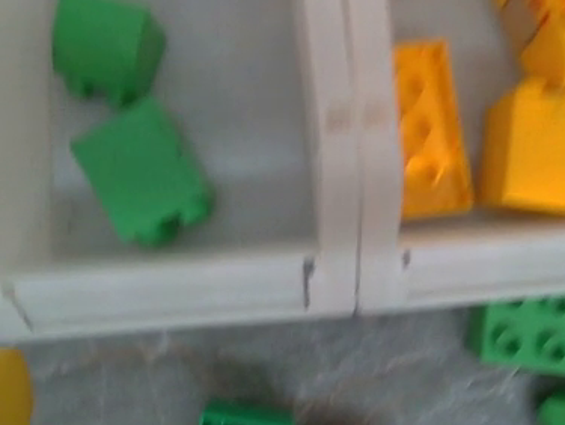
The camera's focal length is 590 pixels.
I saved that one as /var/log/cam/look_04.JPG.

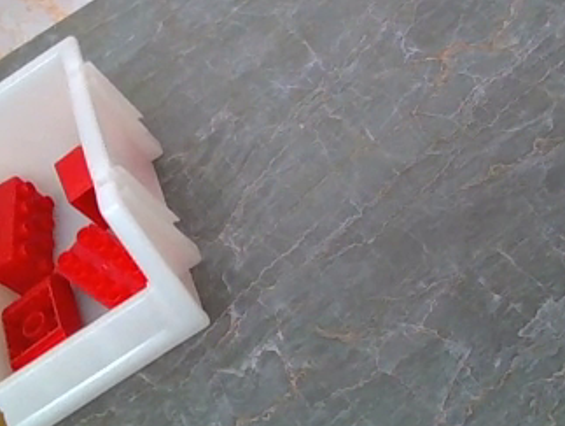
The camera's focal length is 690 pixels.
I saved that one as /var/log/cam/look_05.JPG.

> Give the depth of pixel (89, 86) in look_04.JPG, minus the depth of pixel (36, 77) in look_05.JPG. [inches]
-7.0
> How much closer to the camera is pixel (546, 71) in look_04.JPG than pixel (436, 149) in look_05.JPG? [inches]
5.0
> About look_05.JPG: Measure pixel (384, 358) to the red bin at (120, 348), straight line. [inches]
4.8
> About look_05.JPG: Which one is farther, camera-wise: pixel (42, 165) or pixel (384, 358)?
pixel (42, 165)
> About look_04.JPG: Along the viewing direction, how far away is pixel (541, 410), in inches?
8.5
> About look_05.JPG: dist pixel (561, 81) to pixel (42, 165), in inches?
12.0
